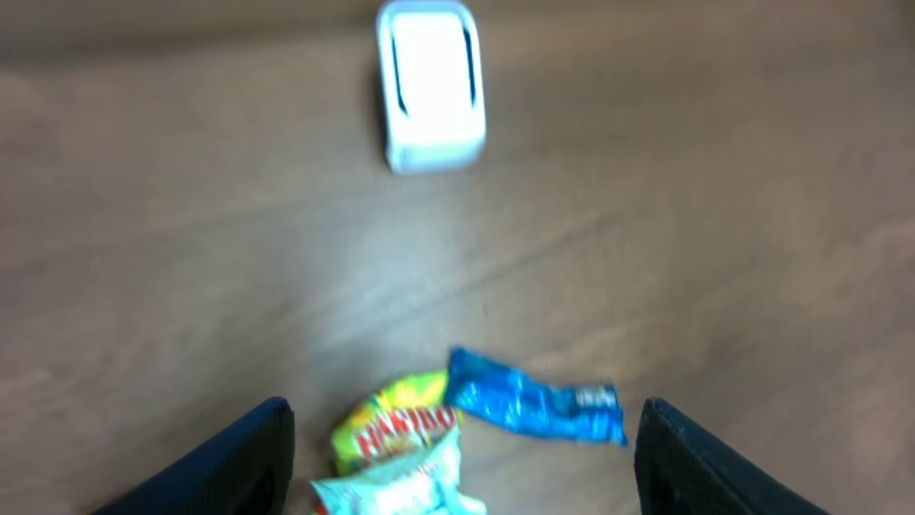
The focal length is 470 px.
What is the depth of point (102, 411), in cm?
36.7
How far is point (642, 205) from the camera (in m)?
0.531
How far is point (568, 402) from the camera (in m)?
0.438
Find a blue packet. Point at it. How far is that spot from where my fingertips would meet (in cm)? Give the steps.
Where the fingertips would meet: pixel (455, 423), depth ≈ 9.5 cm
Blue packet: pixel (538, 409), depth ≈ 42.2 cm
Ahead = object depth - fingertip depth = 42.2 - 9.5 = 32.7 cm
Right of the fingertips ≈ 7.2 cm
Down from the fingertips ≈ 10.3 cm
Total distance = √(ahead² + right² + down²) = √(32.7² + 7.2² + 10.3²) = 35.0 cm
